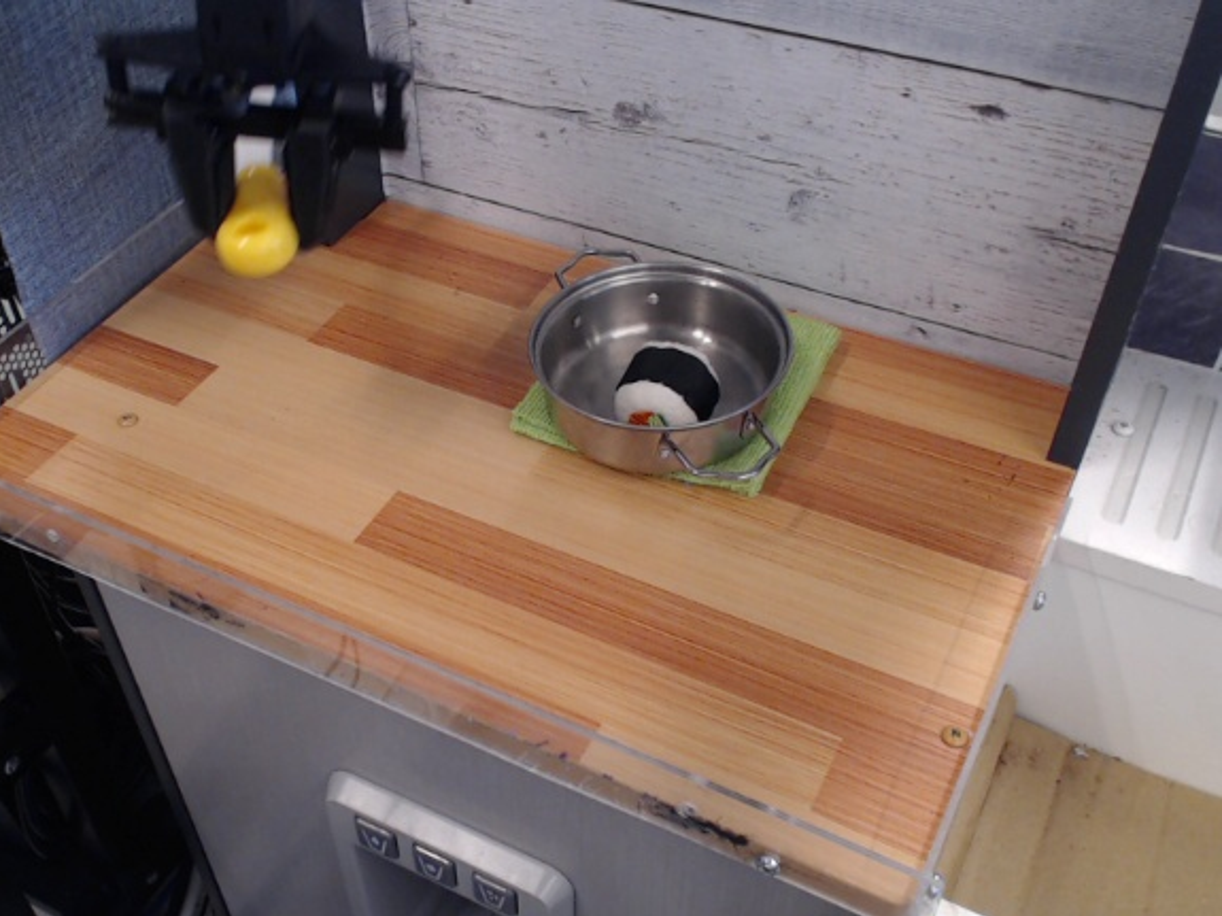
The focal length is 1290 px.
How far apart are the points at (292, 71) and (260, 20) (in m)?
0.02
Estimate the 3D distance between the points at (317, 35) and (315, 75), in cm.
3.0
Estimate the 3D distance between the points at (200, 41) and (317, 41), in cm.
3.8
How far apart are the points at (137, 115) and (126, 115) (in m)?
0.004
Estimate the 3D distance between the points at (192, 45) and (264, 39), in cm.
3.4
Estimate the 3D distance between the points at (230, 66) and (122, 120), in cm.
4.9
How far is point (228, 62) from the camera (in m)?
0.41
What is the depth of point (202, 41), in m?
0.43
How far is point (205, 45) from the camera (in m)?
0.41
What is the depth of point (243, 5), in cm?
40.2
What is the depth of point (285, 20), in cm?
40.5
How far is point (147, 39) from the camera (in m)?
0.43
